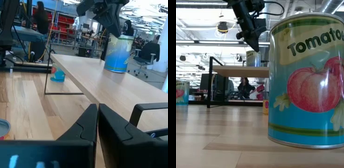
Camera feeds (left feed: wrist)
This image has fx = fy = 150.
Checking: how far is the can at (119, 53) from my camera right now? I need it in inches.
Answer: approximately 16.0 inches
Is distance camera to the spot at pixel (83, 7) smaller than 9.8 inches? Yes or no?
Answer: no
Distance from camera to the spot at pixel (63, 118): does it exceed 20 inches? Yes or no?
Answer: no
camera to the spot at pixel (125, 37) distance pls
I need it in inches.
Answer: approximately 15.5 inches
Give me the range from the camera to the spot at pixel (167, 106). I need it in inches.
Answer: approximately 7.5 inches
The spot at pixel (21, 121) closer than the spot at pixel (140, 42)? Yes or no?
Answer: yes
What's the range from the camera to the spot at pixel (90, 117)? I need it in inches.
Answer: approximately 3.1 inches
